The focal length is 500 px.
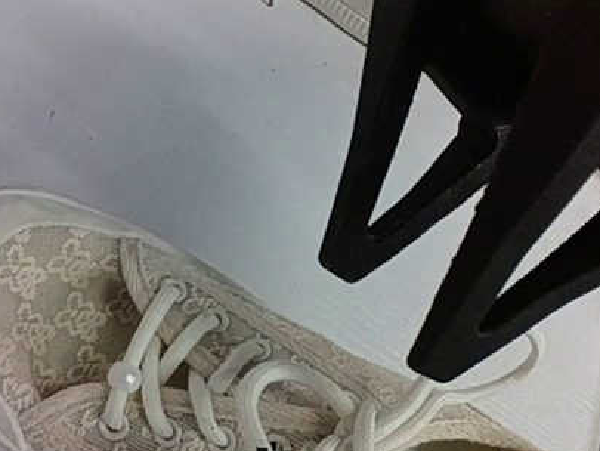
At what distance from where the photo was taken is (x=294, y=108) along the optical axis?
28.9cm

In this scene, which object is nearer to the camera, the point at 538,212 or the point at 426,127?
the point at 538,212

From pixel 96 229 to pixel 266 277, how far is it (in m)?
0.095

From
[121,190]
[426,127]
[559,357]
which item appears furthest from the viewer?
[426,127]

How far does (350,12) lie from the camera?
33.4 cm

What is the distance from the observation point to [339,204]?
13.0 cm

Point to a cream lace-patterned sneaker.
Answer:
(84, 357)

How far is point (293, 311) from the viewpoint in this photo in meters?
0.229

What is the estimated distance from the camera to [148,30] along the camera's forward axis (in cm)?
27.5

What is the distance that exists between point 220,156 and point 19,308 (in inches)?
5.50

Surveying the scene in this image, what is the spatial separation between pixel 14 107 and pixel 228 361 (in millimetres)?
171

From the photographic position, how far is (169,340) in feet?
0.472

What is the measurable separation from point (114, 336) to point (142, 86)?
15.1cm

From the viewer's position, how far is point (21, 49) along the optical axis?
0.766 feet

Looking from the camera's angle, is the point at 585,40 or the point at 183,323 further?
the point at 183,323

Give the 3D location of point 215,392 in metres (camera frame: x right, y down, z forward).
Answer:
(-0.024, 0.048, 0.138)

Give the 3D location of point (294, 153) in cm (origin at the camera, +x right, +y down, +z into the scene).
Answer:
(-0.3, -4.0, 27.3)

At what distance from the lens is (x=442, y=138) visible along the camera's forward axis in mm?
336
